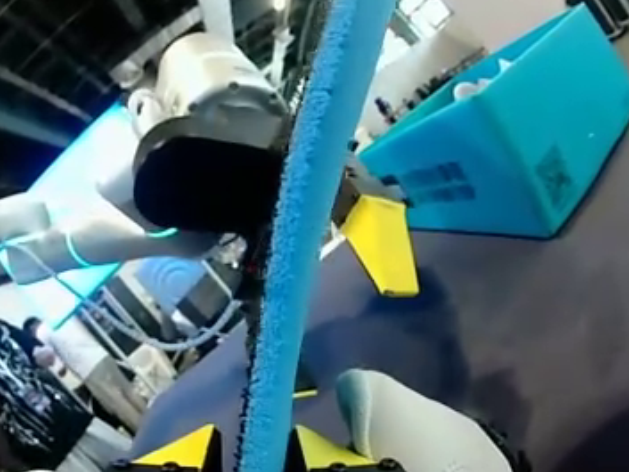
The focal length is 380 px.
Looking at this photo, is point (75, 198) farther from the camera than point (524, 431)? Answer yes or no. yes
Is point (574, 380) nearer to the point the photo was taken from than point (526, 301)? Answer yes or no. yes
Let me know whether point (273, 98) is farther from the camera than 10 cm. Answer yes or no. yes
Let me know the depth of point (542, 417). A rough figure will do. It's 16 cm away.
